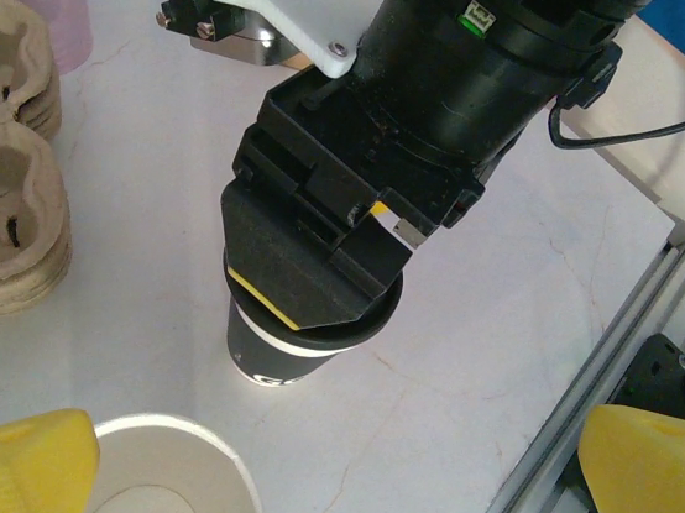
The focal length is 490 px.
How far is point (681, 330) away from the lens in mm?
495

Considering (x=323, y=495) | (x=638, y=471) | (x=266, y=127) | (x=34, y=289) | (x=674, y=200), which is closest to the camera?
(x=638, y=471)

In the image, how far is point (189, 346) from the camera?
32.1cm

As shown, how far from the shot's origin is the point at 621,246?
0.530 meters

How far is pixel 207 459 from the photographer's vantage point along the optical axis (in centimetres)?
19.7

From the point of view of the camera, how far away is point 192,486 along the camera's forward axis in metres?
0.236

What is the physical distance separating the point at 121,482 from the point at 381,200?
0.680 feet

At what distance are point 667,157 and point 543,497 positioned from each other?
17.76 inches

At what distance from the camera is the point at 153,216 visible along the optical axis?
360mm

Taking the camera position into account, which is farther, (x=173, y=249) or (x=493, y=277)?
(x=493, y=277)

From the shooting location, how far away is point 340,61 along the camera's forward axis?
14.1 cm

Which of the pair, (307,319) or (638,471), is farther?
(307,319)

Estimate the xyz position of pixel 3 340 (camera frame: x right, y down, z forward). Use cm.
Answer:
(-20.4, 5.0, 28.4)

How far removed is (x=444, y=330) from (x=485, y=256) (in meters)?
0.097

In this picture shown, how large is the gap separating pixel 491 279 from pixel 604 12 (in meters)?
0.350

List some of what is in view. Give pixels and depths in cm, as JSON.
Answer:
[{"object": "lidless cup", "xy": [168, 493], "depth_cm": 25.6}, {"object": "table", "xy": [144, 116], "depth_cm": 40.4}]

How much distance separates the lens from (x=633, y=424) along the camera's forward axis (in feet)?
0.267

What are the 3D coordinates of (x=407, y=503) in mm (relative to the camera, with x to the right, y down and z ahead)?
(42, 161, 317)
